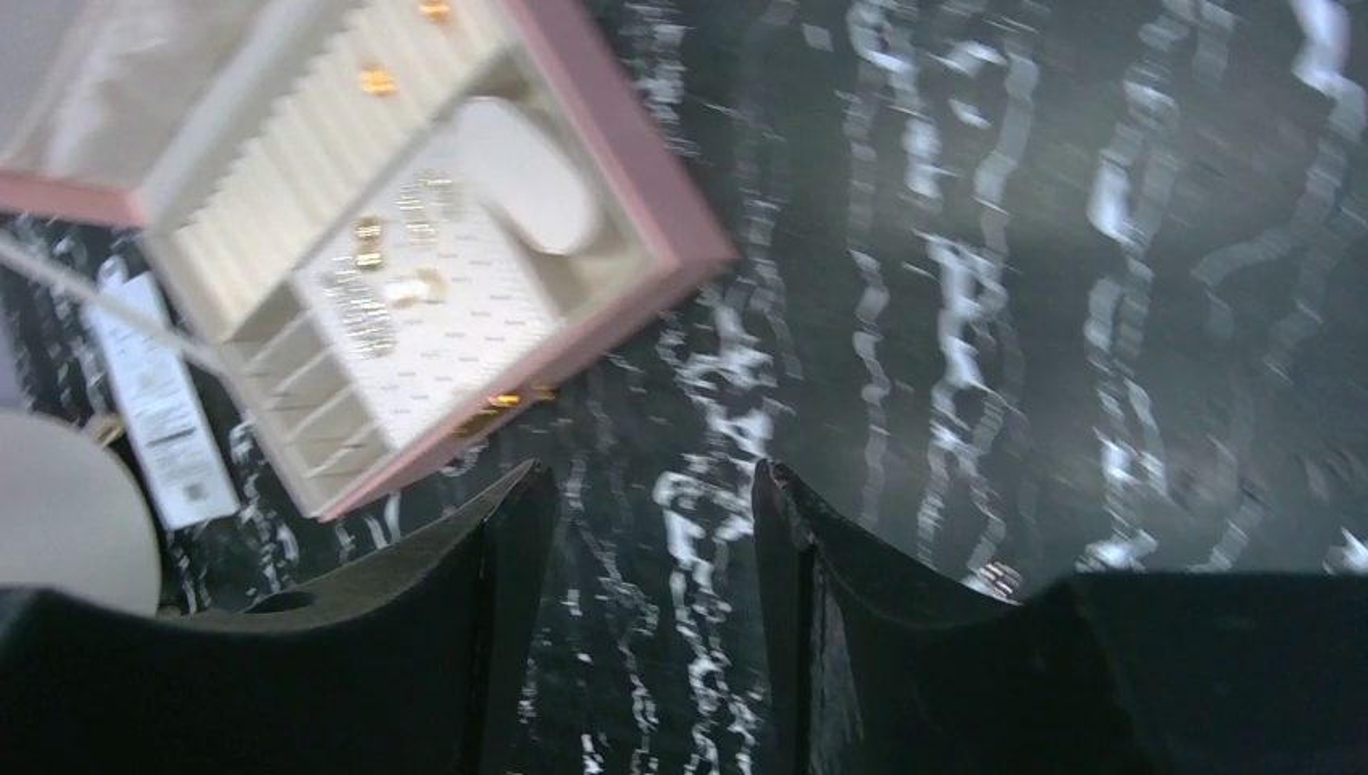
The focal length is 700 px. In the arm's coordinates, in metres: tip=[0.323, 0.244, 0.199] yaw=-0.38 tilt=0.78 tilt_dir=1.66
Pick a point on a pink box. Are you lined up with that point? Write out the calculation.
Pink box: pixel (244, 242)
Spot straight below the gripper: (827, 361)
Error right in the image ≈ -0.272 m
Error up in the image ≈ 0.053 m
Image right, in the arm's axes = (cos(yaw), sin(yaw)) = (cos(-0.38), sin(-0.38)) = (0.929, -0.371)
Image up, in the arm's axes = (-sin(yaw), cos(yaw)) = (0.371, 0.929)
Move = error right × image right + error up × image up = -0.272 × (0.929, -0.371) + 0.053 × (0.371, 0.929) = (-0.233, 0.150) m
New position = tip + move = (0.323, 0.244) + (-0.233, 0.150) = (0.090, 0.394) m
Length of the move = √((-0.233)² + 0.150²) = 0.277 m
Lined up (within 0.02 m)? 0.277 ≥ 0.02, so no
